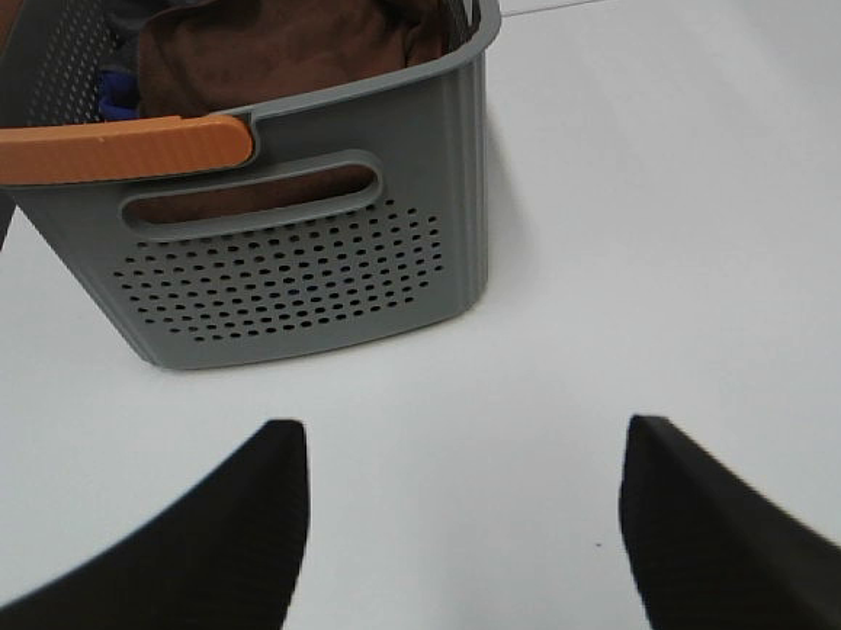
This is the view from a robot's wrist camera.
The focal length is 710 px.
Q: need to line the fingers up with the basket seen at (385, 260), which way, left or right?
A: left
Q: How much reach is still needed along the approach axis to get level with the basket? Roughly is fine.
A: 277 millimeters
